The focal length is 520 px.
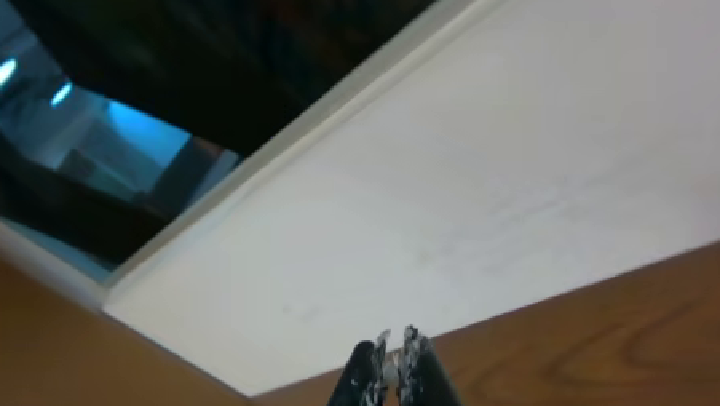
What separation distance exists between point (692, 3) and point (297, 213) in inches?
18.58

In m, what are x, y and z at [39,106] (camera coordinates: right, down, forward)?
(-0.534, -0.161, 0.879)

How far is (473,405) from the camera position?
25.37 inches

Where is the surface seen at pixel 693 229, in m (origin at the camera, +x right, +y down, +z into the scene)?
(0.355, 0.028, 0.534)

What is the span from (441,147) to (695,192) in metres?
0.26

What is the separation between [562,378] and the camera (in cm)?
57.4

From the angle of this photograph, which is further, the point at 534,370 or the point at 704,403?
the point at 534,370

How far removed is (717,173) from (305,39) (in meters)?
1.42

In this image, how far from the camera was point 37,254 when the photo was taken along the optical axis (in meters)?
0.97

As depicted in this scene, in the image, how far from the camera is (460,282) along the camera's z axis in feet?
2.25

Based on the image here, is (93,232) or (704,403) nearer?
(704,403)

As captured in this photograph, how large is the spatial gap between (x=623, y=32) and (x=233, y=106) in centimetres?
109.4

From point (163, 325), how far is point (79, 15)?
0.71 m

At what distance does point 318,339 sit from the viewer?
87.2 cm

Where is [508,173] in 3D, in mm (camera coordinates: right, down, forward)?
(159, -32, 548)

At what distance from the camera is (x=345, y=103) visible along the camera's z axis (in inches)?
21.28

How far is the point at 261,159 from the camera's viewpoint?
0.65 metres

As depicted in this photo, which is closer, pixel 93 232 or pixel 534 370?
pixel 534 370

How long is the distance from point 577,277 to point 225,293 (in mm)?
534

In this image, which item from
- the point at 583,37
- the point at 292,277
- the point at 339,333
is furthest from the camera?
the point at 339,333

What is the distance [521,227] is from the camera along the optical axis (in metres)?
0.59

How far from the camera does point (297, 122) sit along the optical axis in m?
0.61

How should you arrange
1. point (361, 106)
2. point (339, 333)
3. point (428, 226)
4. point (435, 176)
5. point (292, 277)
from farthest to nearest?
1. point (339, 333)
2. point (292, 277)
3. point (428, 226)
4. point (435, 176)
5. point (361, 106)
